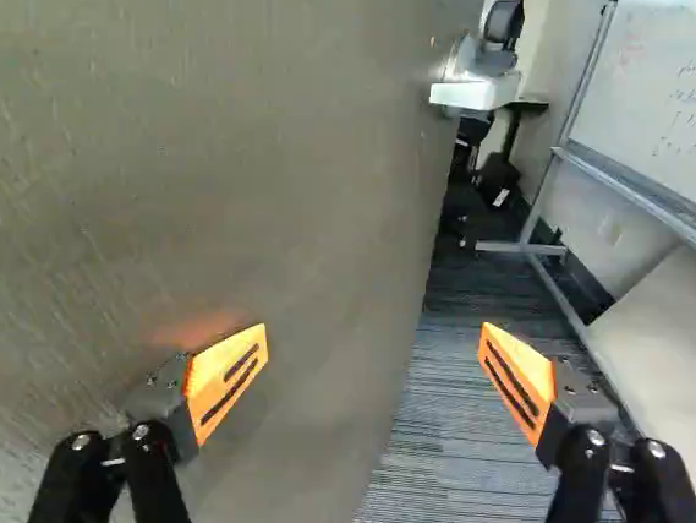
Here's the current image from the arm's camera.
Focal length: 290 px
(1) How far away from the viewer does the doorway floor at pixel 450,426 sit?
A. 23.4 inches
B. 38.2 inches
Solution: B.
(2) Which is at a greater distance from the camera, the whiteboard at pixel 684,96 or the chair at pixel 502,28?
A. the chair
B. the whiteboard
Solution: A.
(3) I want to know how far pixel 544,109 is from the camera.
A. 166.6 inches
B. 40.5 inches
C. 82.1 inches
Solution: C.
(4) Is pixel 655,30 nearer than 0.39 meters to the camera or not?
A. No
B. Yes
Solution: A.
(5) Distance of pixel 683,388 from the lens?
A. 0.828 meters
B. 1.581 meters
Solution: A.
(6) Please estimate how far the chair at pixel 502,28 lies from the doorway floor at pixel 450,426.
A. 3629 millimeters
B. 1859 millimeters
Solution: B.
